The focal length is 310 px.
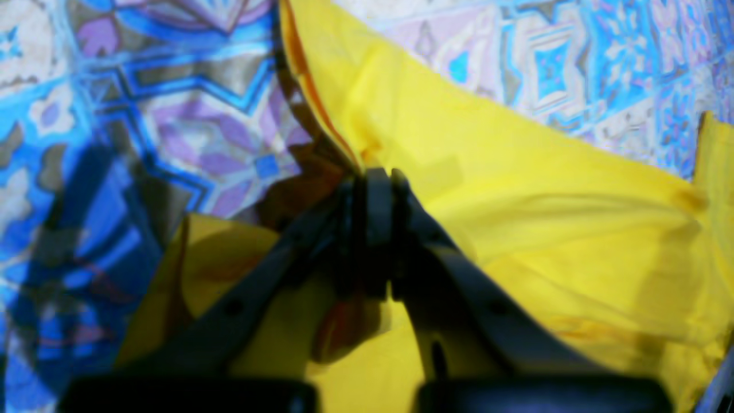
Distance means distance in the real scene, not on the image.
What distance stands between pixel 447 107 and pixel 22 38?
0.474ft

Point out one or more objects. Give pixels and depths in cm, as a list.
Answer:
- T-shirt [516,189]: 17.0 cm

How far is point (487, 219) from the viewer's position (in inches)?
6.24

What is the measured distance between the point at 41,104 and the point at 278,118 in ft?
0.214

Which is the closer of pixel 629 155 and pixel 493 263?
pixel 493 263

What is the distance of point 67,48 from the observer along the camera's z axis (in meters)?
0.087

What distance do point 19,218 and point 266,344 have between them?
0.083 m

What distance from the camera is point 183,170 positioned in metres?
0.102

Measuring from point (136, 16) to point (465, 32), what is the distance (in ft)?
0.450

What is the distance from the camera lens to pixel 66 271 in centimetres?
9.0

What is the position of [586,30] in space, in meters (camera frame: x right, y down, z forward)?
(0.139, -0.117, 0.200)

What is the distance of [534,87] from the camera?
0.597 ft

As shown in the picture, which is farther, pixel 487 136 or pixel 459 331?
pixel 487 136

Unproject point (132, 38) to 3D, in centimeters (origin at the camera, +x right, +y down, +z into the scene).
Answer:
(-7.3, -5.2, 9.3)

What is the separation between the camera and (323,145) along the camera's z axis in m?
0.121

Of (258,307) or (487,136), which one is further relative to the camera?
(487,136)

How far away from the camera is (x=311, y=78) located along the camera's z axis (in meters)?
0.114

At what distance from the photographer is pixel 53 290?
88 millimetres
